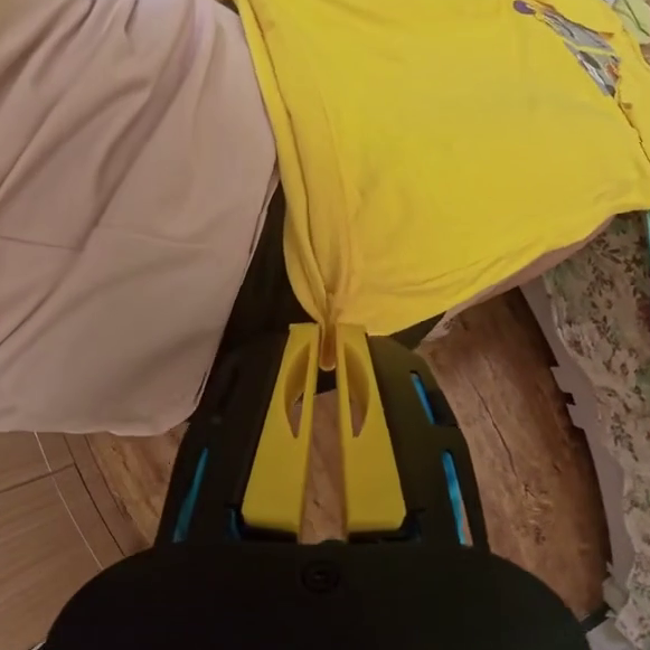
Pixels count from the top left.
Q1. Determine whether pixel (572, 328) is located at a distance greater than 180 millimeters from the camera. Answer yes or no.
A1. Yes

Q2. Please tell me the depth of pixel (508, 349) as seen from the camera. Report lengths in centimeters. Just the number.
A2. 75.9

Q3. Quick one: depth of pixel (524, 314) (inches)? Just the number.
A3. 29.8

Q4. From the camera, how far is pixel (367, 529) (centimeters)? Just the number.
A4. 5.8

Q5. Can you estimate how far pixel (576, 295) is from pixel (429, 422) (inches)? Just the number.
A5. 21.3

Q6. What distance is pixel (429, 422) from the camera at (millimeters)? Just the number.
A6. 78

